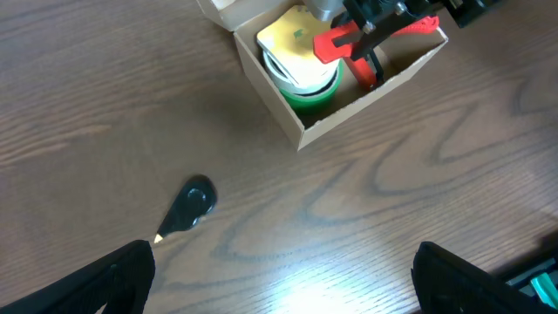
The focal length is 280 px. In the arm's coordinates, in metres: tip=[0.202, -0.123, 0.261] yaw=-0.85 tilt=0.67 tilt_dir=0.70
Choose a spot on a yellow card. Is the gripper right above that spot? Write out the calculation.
Yellow card: pixel (292, 39)
Spot straight below the gripper: (276, 228)
Gap right in the picture ≈ 0.015 m
Gap up in the picture ≈ 0.203 m
Picture right, in the arm's axes = (cos(yaw), sin(yaw)) = (cos(-0.85), sin(-0.85)) = (0.660, -0.751)
Picture up, in the arm's axes = (-sin(yaw), cos(yaw)) = (0.751, 0.660)
Move = gap right * picture right + gap up * picture up = 0.015 * (0.660, -0.751) + 0.203 * (0.751, 0.660) = (0.162, 0.123) m
New position = tip + move = (0.202, -0.123) + (0.162, 0.123) = (0.364, 0.000) m
Distance to move = sqrt(0.162^2 + 0.123^2) = 0.203 m
Lined up (within 0.02 m)? 0.203 >= 0.02, so no
